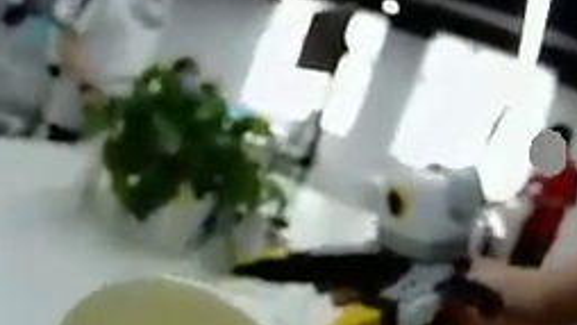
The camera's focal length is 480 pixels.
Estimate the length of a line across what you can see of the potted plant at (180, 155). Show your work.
True size: about 29.8 cm
Edges: (109, 180), (266, 126)
Size in the image = sqrt((266 - 109)^2 + (180 - 126)^2) = 166 px
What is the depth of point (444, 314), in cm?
36.8
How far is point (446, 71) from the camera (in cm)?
543.9
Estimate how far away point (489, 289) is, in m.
0.331
